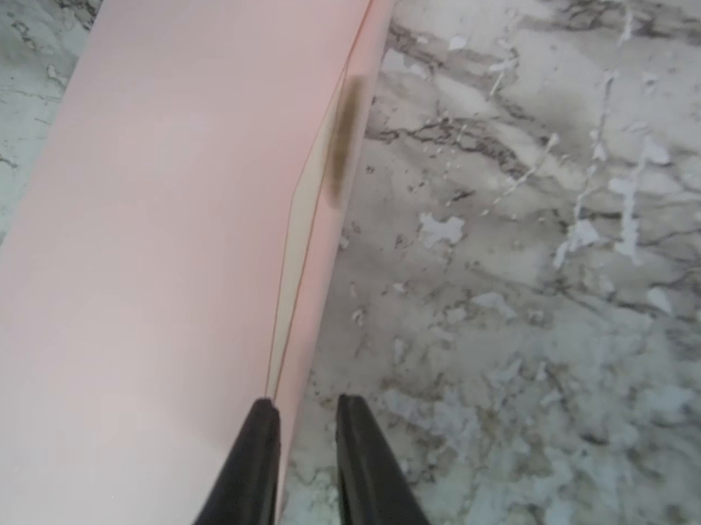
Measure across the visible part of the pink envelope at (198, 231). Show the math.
Actual span: about 11.0 cm
Opposite edges: (34, 168), (328, 281)
Apparent span = sqrt((328 - 34)^2 + (281 - 168)^2) = 315 px
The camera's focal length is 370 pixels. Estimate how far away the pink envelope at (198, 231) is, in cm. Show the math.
Depth = focal length * actual span / apparent span = 370 * 11.0 / 315 = 12.9 cm
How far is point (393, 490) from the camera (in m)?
0.07
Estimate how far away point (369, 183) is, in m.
0.13
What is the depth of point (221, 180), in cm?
12.9
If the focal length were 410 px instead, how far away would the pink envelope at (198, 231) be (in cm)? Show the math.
Depth = focal length * actual span / apparent span = 410 * 11.0 / 315 = 14.3 cm
